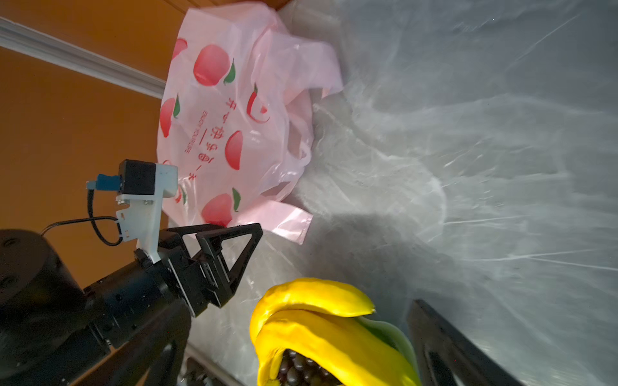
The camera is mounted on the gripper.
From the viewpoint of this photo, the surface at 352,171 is 32.3 cm away.
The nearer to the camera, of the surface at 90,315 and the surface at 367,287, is the surface at 90,315.
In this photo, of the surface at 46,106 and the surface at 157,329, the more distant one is the surface at 46,106.
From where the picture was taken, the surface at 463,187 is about 24.3 cm away.
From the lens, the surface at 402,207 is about 27.9 cm away.
